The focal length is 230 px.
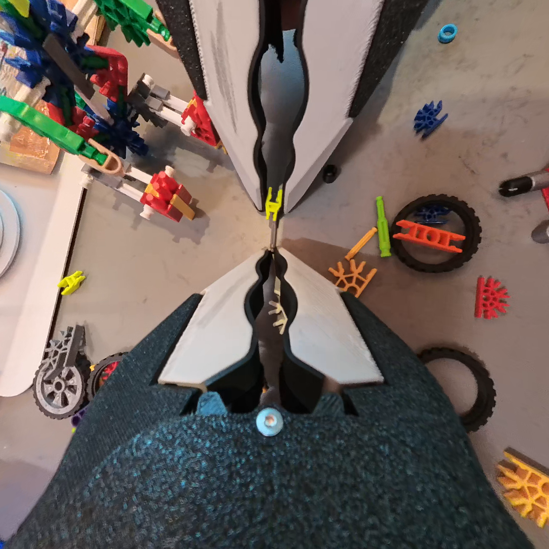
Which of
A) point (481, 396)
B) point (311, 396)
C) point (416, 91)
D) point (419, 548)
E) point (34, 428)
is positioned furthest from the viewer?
point (34, 428)

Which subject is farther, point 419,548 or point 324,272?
point 324,272

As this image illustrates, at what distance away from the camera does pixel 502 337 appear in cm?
12.9

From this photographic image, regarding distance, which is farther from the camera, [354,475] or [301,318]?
[301,318]

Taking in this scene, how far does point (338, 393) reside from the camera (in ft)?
0.203

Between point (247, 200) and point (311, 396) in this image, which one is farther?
point (247, 200)

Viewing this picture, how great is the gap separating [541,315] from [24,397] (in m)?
0.348

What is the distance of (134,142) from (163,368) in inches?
6.06

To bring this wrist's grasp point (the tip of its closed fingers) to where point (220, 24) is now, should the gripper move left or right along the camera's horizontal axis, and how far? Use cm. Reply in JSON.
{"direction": "left", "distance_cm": 1.9}

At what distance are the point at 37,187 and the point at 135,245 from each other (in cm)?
10.0

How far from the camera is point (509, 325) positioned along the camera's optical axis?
5.07 inches

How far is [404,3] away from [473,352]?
0.159 m

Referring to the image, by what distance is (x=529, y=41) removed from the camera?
0.137 metres

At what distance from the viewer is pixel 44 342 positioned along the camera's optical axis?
0.172m

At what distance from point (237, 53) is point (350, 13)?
0.133 feet

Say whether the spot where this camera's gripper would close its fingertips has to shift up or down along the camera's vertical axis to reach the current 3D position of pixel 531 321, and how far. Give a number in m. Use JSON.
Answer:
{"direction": "down", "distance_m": 0.041}

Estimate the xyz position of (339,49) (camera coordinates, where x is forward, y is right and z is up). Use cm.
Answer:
(8.2, 2.3, 8.0)

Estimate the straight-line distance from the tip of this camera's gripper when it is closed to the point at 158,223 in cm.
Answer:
9.0

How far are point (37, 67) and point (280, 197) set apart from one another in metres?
0.118

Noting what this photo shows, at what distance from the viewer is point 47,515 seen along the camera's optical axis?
42 mm

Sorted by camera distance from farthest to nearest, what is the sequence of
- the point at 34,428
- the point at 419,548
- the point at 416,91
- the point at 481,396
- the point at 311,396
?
the point at 34,428 → the point at 416,91 → the point at 481,396 → the point at 311,396 → the point at 419,548

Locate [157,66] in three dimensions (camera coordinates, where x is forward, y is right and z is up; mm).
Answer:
(178, -91, 160)

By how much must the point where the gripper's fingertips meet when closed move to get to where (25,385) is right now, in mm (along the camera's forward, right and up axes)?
(21, -186, -99)

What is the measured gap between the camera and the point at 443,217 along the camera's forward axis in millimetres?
138

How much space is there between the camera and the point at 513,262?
131 mm

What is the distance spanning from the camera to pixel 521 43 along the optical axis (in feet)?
0.452

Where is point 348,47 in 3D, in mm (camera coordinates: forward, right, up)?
(82, 26, 80)
